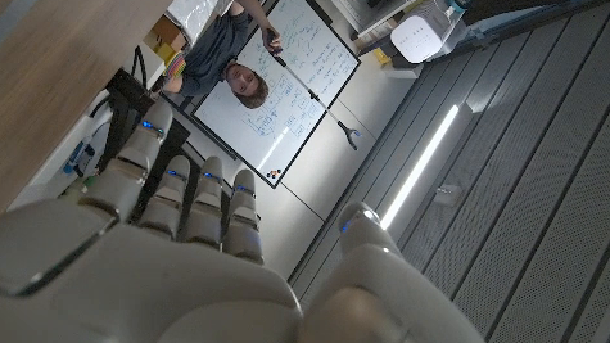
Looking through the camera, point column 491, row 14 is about 231.2 cm away.
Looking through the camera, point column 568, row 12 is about 213.1 cm away.
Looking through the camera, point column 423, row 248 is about 178.2 cm away.
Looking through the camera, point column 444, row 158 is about 210.0 cm away.
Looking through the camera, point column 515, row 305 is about 131.1 cm away.
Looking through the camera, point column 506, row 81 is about 217.4 cm away.
